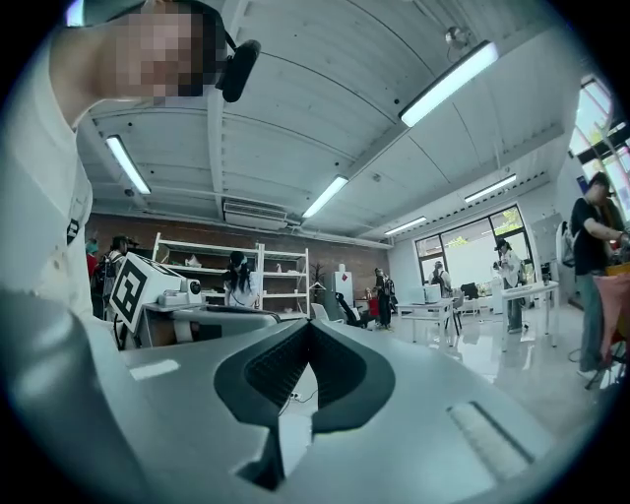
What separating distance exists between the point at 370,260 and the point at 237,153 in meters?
4.91

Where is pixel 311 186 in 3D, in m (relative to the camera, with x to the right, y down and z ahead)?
(-0.013, -1.107, 2.598)

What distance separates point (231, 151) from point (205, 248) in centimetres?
180.0

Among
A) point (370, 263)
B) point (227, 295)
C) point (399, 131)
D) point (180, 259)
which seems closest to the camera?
point (399, 131)

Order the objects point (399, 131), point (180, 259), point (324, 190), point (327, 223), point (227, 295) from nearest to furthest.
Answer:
point (399, 131) → point (227, 295) → point (324, 190) → point (180, 259) → point (327, 223)

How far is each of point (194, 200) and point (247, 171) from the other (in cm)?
159.2

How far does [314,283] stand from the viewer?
11.972 feet

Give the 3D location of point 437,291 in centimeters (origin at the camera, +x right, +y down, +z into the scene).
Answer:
(180.7, 64.1, 174.1)

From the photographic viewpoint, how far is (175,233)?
2.67m

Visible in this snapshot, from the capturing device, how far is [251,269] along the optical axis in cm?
322.5

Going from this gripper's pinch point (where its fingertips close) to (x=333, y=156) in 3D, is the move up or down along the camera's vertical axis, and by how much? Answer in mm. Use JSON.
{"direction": "up", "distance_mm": 1352}

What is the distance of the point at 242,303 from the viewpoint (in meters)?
1.67

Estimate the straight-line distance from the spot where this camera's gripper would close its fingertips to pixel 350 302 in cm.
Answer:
373.2

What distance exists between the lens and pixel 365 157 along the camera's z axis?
5.917 feet

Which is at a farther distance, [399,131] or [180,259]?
[180,259]

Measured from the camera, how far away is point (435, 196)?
98.58 inches

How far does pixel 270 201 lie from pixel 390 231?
315.3 centimetres

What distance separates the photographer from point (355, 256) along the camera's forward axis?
15.870 ft

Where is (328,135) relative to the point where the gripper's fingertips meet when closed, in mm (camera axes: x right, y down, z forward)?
(207, -1450, 1495)

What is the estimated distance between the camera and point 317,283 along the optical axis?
3398 mm

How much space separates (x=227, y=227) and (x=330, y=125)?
3000 mm

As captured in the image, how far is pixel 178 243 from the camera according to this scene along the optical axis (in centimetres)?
221.0

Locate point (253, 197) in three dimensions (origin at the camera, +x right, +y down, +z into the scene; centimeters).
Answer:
(-117.6, -100.6, 280.3)

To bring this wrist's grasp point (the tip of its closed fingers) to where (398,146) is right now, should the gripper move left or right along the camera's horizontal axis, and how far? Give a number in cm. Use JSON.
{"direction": "right", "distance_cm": 119.5}

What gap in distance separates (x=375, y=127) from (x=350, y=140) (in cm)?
34.9

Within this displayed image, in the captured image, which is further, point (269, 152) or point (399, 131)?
point (269, 152)

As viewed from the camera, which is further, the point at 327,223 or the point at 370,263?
the point at 370,263
